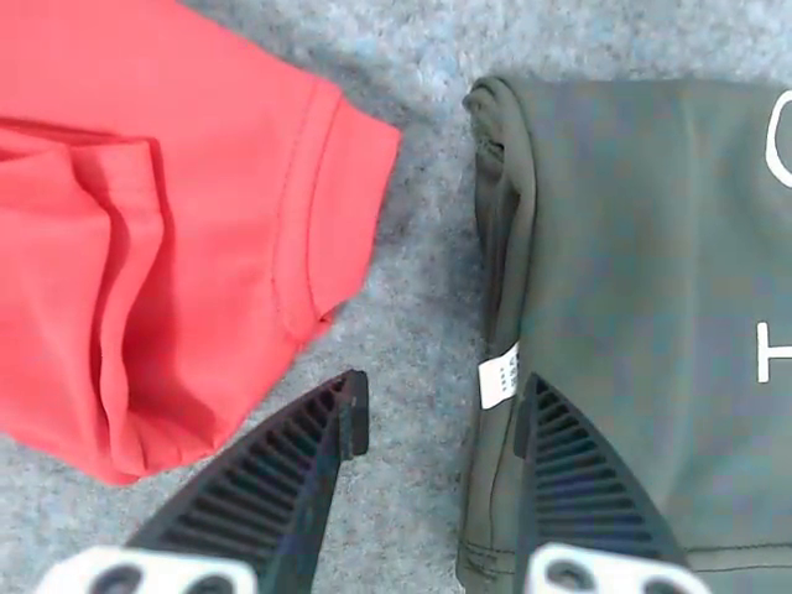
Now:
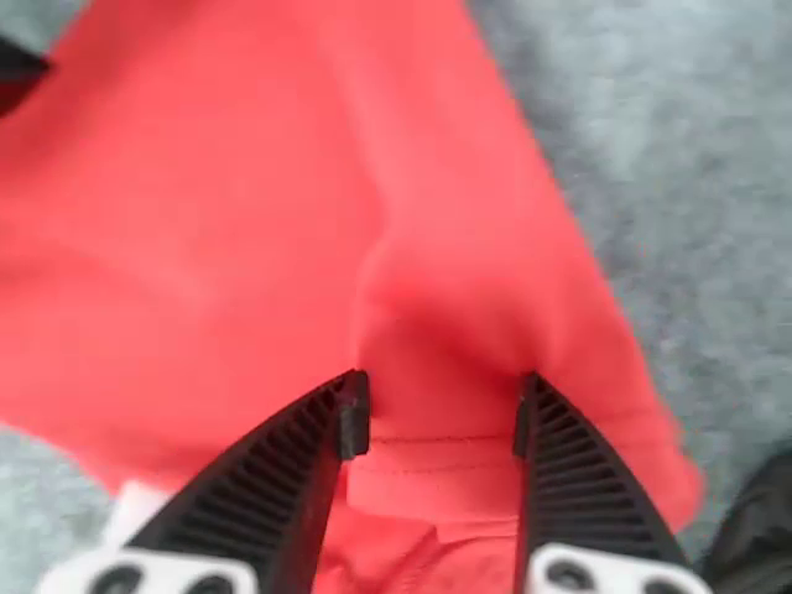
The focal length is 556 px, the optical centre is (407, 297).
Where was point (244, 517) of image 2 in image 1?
on the gripper
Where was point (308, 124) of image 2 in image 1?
out of view
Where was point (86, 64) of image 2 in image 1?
out of view
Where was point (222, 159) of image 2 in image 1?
out of view
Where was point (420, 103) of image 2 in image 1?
out of view
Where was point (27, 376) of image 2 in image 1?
out of view
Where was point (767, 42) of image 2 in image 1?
out of view
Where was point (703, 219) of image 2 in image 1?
out of view
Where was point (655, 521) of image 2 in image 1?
on the gripper
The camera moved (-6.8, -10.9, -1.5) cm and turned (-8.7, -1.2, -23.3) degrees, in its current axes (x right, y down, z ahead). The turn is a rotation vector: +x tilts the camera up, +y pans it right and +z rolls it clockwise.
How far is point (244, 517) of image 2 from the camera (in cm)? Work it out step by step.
Match in image 1: it moves with the camera, so can't triangulate
Estimated depth ~ 8.4 cm
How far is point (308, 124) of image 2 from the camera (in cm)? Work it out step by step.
Match in image 1: out of view, so can't triangulate
Estimated depth ~ 12.2 cm
